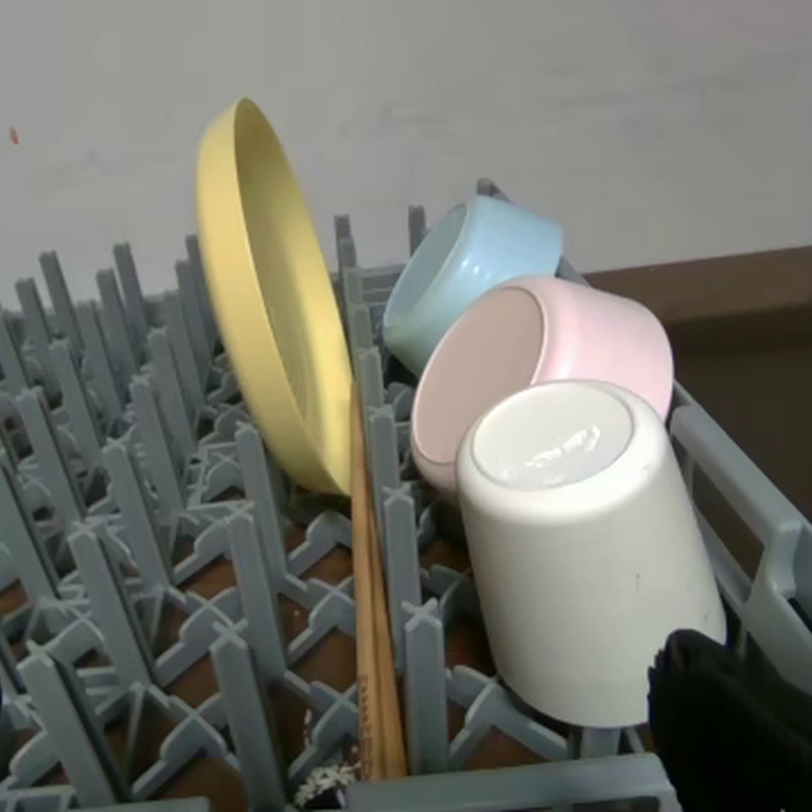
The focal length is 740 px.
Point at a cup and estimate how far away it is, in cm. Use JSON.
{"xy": [583, 537], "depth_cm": 18.4}
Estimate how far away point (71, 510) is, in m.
0.377
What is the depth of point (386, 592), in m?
0.273
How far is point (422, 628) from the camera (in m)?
0.201
